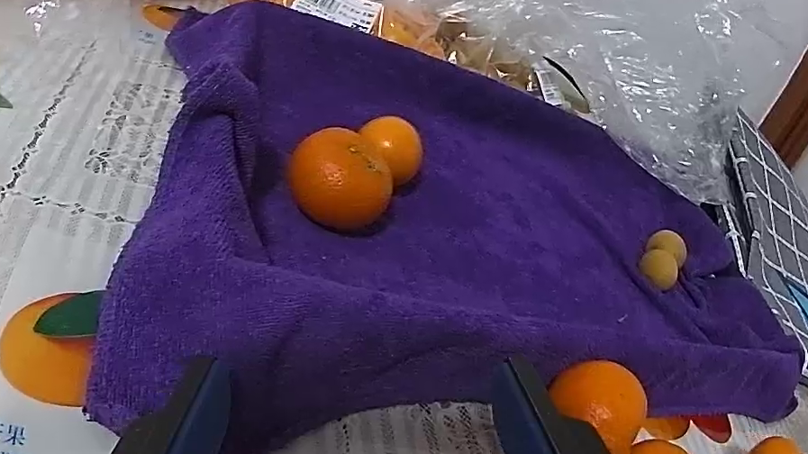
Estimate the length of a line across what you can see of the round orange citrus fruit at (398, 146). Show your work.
True size ≈ 3.1 cm
Opposite edges: (378, 117), (416, 173)
Apparent size = √((416 − 378)² + (173 − 117)²) = 68 px
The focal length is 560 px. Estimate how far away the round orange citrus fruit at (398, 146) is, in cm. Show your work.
Distance from the camera = focal length × true size / apparent size = 560 × 3.1 / 68 = 25.5 cm
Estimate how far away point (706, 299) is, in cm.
31.1
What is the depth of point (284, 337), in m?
0.140
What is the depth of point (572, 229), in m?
0.308
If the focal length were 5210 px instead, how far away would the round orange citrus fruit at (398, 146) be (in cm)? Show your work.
Distance from the camera = focal length × true size / apparent size = 5210 × 3.1 / 68 = 237.5 cm
